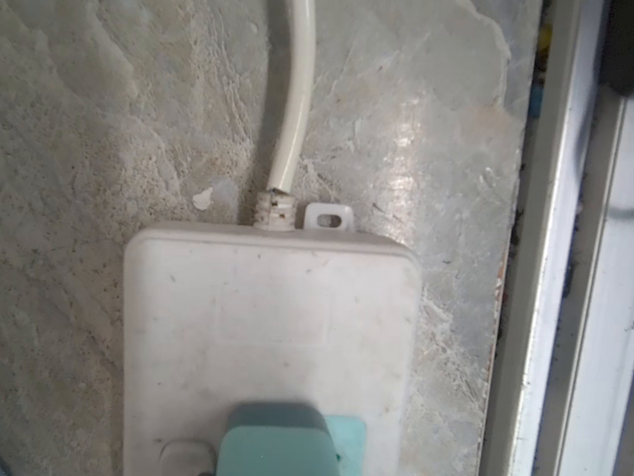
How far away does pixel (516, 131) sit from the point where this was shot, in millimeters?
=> about 138 mm
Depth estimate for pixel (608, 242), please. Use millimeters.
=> about 145 mm
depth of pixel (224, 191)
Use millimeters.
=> about 126 mm
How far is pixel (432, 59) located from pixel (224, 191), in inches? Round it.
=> about 3 in
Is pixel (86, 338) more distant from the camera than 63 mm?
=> yes
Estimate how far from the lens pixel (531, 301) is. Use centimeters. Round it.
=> about 15 cm
